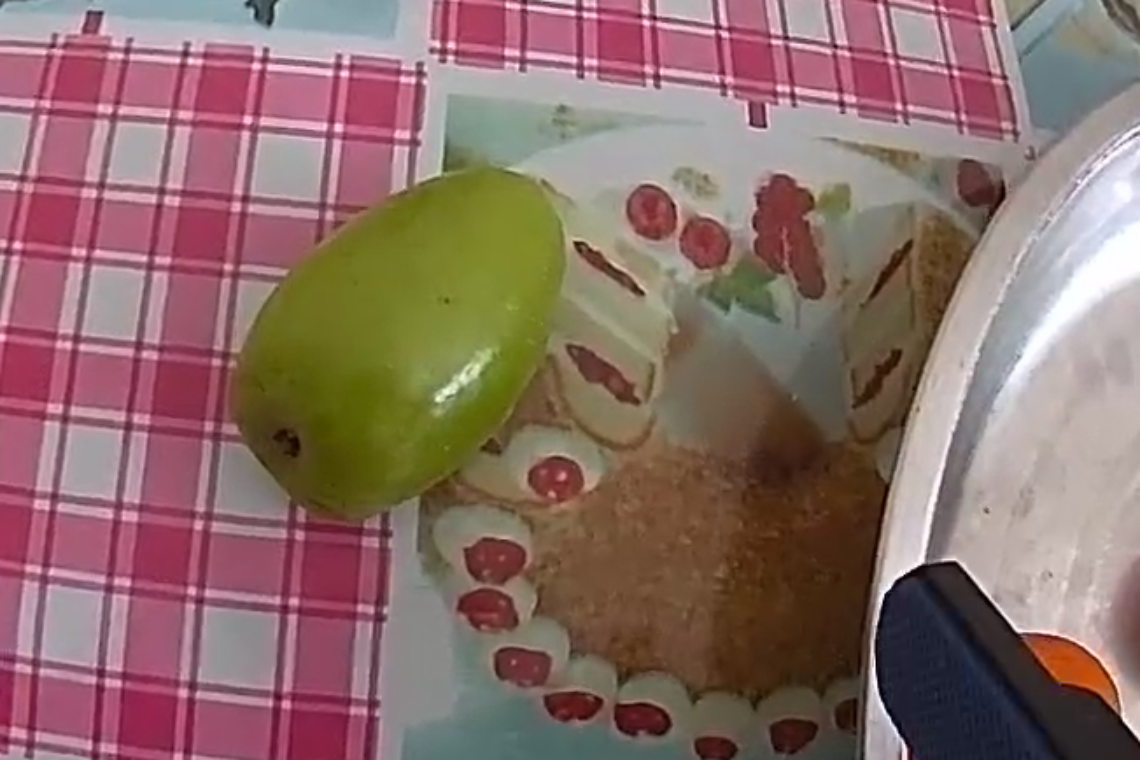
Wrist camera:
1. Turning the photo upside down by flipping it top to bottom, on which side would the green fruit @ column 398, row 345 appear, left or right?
left
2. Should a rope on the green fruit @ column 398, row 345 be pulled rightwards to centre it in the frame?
yes
